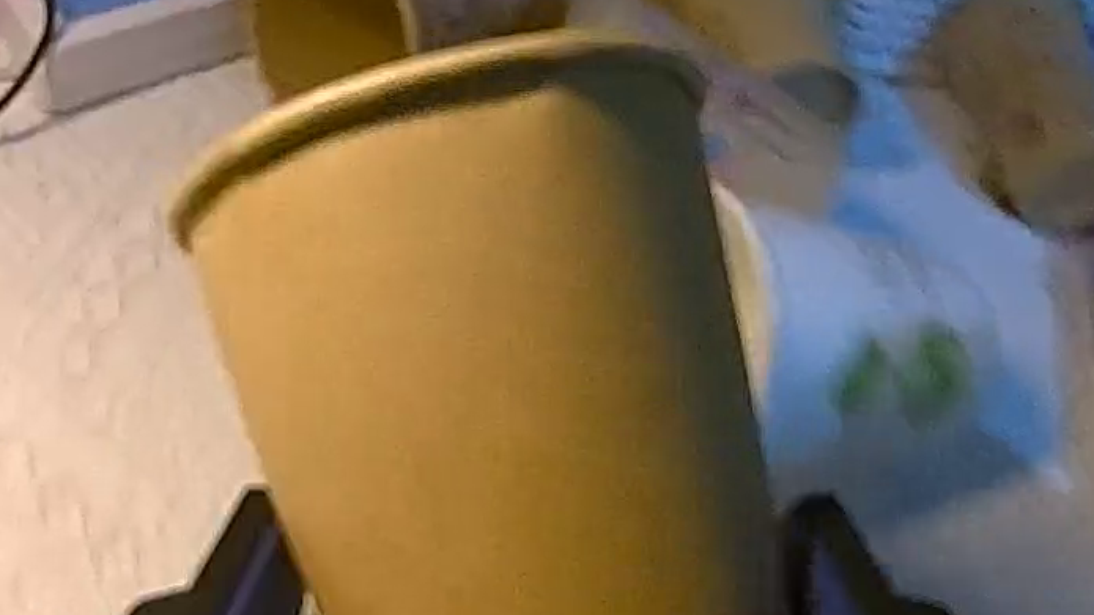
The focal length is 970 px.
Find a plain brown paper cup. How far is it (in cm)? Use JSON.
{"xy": [465, 288], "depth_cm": 9.1}
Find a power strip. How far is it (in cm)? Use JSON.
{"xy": [150, 19], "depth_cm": 26.6}
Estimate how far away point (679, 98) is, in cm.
10.5
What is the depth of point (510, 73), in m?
0.092
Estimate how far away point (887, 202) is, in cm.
33.6
